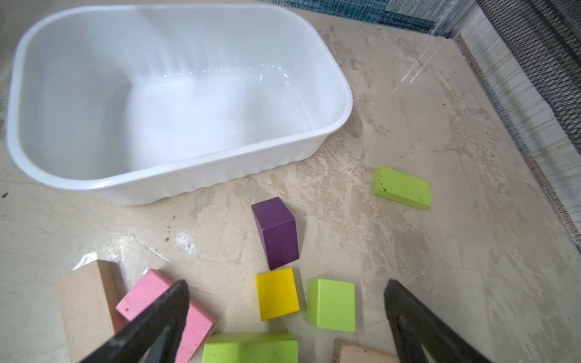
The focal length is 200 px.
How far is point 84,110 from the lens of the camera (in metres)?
0.203

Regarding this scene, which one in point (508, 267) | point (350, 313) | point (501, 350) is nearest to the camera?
point (350, 313)

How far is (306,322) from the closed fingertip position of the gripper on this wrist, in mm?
94

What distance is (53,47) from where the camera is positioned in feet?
0.574

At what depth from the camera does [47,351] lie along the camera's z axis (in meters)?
0.135

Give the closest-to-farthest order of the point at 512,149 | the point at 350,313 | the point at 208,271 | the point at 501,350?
the point at 350,313 < the point at 208,271 < the point at 501,350 < the point at 512,149

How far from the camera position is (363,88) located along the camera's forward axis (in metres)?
0.302

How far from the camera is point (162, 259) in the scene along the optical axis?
0.549 feet

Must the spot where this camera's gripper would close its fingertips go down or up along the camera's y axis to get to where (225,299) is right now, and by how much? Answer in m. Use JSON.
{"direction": "down", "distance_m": 0.039}

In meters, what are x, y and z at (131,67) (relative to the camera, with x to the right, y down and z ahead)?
(-0.170, -0.115, 0.222)

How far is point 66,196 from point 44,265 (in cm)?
5.2

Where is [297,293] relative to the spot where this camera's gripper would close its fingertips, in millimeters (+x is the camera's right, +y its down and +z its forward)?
(8, 40, 80)

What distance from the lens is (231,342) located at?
0.133 metres

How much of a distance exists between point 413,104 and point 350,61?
0.375ft

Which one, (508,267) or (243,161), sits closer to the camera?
(243,161)

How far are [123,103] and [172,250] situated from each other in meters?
0.159

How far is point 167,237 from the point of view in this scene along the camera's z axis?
17.5 centimetres

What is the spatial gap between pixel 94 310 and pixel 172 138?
143mm

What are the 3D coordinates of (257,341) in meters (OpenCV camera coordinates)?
(-0.020, 0.101, 0.137)

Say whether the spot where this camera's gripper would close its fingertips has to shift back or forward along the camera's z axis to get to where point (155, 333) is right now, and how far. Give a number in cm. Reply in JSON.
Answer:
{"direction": "back", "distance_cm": 2.2}

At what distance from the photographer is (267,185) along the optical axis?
0.691 feet

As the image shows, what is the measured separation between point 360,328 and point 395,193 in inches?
5.03

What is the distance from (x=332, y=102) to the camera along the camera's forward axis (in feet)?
0.686

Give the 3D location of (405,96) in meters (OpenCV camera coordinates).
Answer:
(0.182, -0.119, 0.313)

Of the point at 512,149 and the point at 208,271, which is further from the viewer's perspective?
the point at 512,149

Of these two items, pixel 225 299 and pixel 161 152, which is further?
pixel 161 152

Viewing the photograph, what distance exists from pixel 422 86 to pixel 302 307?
35.7 cm
